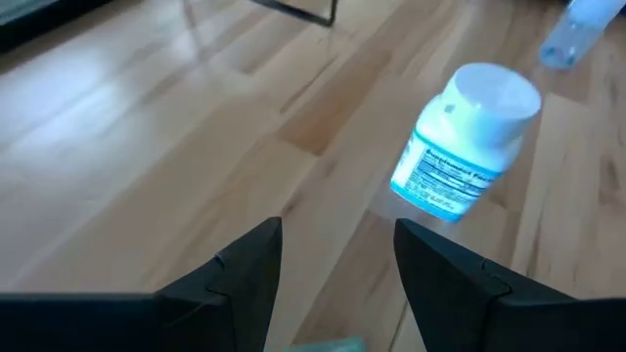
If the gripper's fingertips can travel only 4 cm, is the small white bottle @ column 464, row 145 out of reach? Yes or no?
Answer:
Yes
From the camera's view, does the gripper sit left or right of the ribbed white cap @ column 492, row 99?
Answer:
Left
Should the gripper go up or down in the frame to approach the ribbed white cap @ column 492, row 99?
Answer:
Up
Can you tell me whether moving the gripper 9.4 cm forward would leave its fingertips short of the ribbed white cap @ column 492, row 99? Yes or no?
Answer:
No
